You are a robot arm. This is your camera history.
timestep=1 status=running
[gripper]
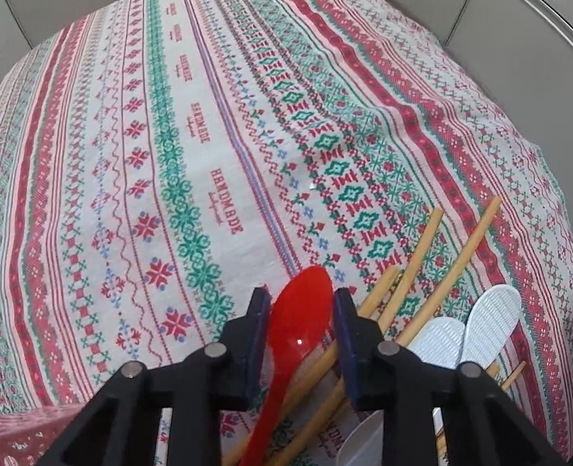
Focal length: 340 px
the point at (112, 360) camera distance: 0.125 meters
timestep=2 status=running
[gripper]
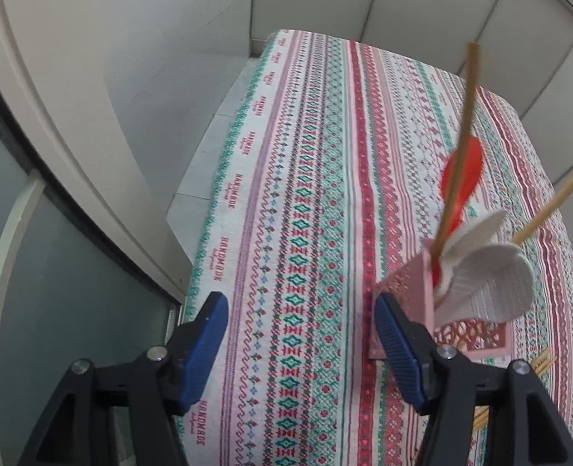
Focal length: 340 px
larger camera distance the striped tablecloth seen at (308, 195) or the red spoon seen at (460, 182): The striped tablecloth
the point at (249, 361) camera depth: 0.223 meters
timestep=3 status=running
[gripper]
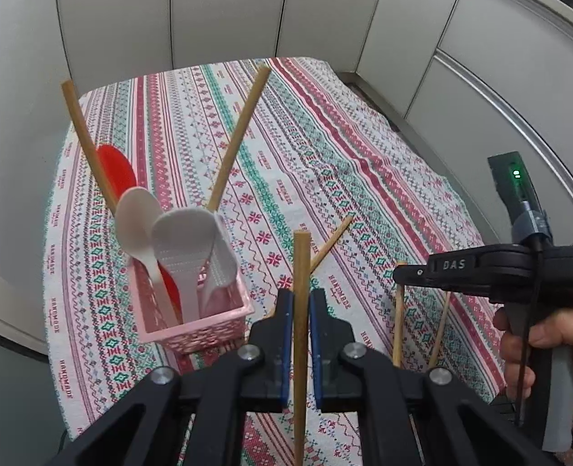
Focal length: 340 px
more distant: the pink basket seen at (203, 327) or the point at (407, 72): The point at (407, 72)
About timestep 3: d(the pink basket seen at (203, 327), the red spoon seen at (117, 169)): 0.112 meters
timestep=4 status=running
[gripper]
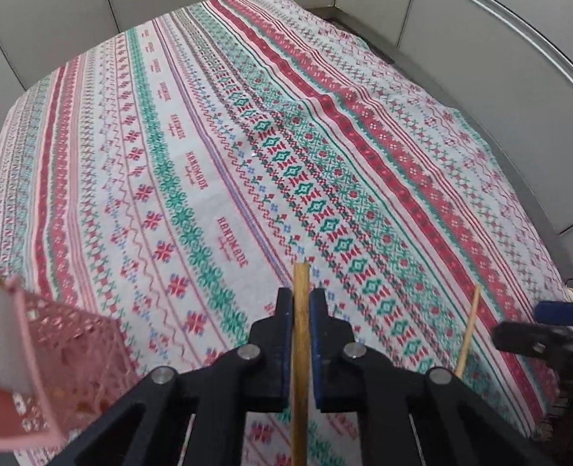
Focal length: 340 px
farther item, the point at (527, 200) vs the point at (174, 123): The point at (527, 200)
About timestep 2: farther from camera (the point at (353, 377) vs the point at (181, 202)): The point at (181, 202)
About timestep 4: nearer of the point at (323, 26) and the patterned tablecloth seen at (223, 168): The patterned tablecloth seen at (223, 168)
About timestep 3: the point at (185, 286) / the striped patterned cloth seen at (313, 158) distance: 0.309 meters
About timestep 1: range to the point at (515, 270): 0.167 meters
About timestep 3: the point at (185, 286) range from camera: 0.197 meters
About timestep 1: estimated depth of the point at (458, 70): 0.238 meters
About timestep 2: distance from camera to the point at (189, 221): 0.639 meters
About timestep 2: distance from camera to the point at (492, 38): 0.679 meters
